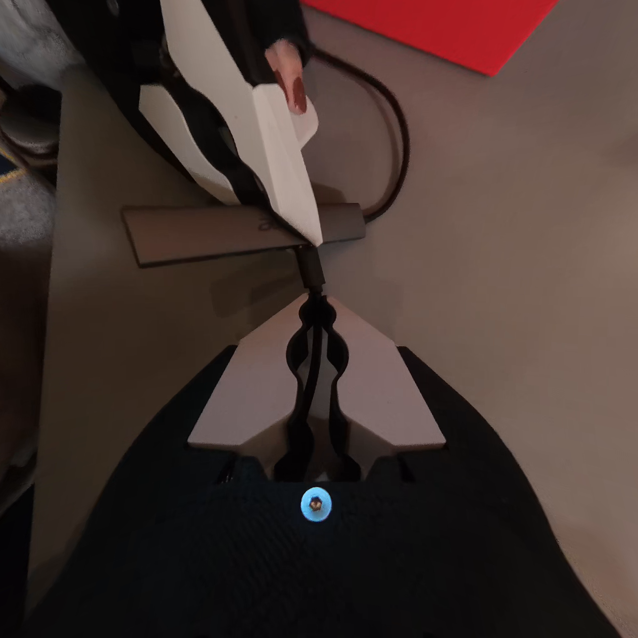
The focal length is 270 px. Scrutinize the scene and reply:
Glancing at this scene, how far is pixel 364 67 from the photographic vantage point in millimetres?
188

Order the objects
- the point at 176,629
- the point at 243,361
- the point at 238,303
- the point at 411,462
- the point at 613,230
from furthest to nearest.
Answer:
the point at 613,230 → the point at 238,303 → the point at 243,361 → the point at 411,462 → the point at 176,629

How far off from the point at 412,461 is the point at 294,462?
4.23 inches

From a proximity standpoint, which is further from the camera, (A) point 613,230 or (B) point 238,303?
(A) point 613,230

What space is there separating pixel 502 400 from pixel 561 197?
15.0 cm

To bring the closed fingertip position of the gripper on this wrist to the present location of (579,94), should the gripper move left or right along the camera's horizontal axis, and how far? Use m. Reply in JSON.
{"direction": "right", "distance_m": 0.196}

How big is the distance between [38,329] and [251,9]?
0.763 feet

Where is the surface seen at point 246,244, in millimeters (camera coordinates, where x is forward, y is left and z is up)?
(114, 31, 32)

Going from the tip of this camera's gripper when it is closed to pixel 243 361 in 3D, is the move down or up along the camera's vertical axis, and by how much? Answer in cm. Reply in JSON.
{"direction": "down", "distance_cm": 2.8}

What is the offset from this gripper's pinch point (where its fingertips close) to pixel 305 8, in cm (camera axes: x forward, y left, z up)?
(3.7, 0.9, 20.7)

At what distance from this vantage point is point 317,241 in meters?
0.13

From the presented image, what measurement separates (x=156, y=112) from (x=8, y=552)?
32.2 centimetres

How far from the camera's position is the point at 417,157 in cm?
18.3

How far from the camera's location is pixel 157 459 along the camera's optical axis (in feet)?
0.20

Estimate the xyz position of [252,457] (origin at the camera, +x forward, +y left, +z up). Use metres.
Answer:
(0.061, 0.015, -0.032)

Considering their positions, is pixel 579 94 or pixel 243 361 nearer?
pixel 243 361

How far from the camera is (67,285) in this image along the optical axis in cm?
15.2

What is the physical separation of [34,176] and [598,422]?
0.41 m

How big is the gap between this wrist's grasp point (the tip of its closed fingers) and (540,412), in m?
0.16

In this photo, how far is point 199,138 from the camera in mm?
123

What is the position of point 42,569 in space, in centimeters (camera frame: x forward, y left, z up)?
(13.2, 13.7, -12.4)

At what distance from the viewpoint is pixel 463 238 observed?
0.18 metres

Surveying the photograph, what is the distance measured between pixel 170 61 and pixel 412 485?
0.18m

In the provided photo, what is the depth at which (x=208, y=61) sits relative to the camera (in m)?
0.10

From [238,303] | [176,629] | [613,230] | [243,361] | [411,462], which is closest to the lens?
[176,629]

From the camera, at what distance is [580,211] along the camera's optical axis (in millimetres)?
188

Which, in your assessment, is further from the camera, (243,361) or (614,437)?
(614,437)
